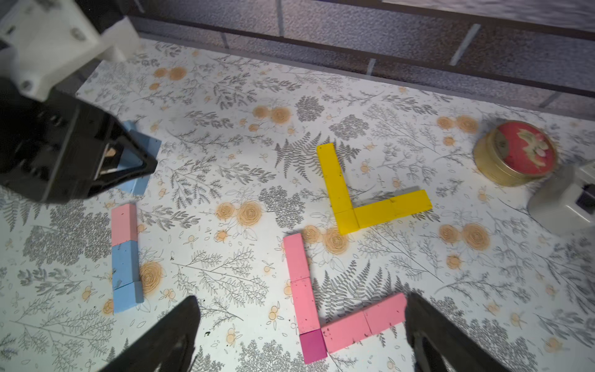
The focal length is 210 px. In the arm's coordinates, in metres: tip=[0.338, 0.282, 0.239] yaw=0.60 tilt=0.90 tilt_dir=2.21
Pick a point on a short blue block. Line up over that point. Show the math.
Short blue block: pixel (129, 293)
Spot straight below the gripper: (307, 296)
Gap right in the image ≈ -0.255 m
Gap up in the image ≈ 0.001 m
Image right, in the arm's axes = (cos(yaw), sin(yaw)) = (cos(0.60), sin(0.60)) = (0.825, 0.565)
Image up, in the arm's axes = (-sin(yaw), cos(yaw)) = (-0.565, 0.825)
Move = gap right * image right + gap up * image up = -0.255 * (0.825, 0.565) + 0.001 * (-0.565, 0.825) = (-0.211, -0.143) m
Goal = tip + move = (0.338, 0.282) + (-0.211, -0.143) = (0.127, 0.139) m
Distance to move = sqrt((-0.211)^2 + (-0.143)^2) = 0.255 m
Lined up before the move (within 0.02 m)? 0.255 >= 0.02, so no
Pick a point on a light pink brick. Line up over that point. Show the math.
Light pink brick: pixel (122, 213)
Spot straight below the gripper: (307, 296)
Gap right in the image ≈ -0.302 m
Gap up in the image ≈ 0.111 m
Image right, in the arm's axes = (cos(yaw), sin(yaw)) = (cos(0.60), sin(0.60)) = (0.825, 0.565)
Image up, in the arm's axes = (-sin(yaw), cos(yaw)) = (-0.565, 0.825)
Move = gap right * image right + gap up * image up = -0.302 * (0.825, 0.565) + 0.111 * (-0.565, 0.825) = (-0.312, -0.079) m
Goal = tip + move = (0.338, 0.282) + (-0.312, -0.079) = (0.026, 0.203) m
Distance to move = sqrt((-0.312)^2 + (-0.079)^2) = 0.322 m
Lined up before the move (within 0.02 m)? 0.322 >= 0.02, so no
